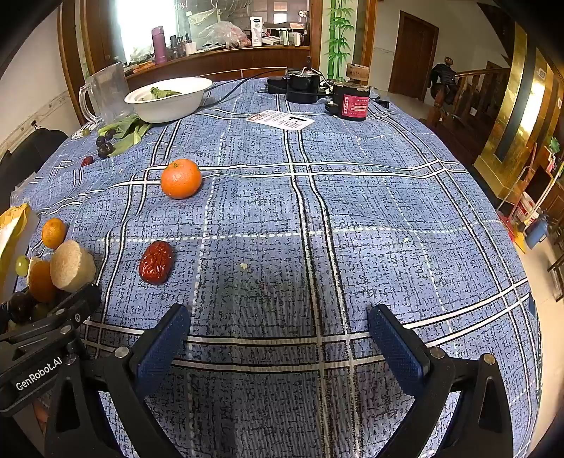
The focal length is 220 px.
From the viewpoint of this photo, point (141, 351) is 61 mm away.
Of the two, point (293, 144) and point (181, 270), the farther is point (293, 144).
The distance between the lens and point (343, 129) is 245 mm.
